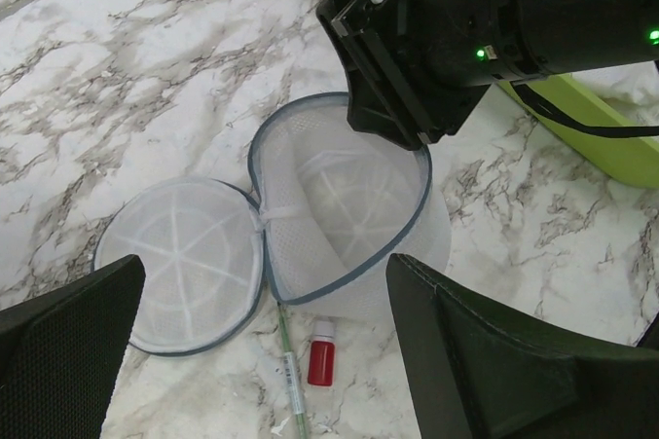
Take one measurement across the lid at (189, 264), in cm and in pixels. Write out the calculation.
Physical span: about 15.9 cm
Endpoints: (152, 187), (225, 340)
Apparent span = sqrt((225 - 152)^2 + (340 - 187)^2) = 170 px
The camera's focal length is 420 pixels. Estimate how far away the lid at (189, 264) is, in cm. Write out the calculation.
Depth = focal length * physical span / apparent span = 420 * 15.9 / 170 = 39.3 cm
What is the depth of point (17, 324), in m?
0.083
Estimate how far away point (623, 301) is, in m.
0.384
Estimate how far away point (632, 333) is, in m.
0.374
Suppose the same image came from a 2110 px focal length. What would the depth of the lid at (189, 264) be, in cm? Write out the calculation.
Depth = focal length * physical span / apparent span = 2110 * 15.9 / 170 = 197.3 cm
